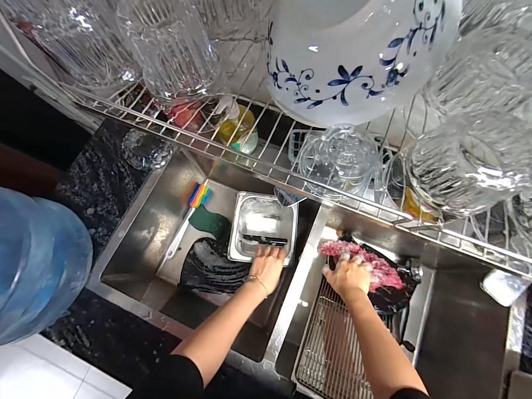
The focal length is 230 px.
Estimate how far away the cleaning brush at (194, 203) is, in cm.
71.9
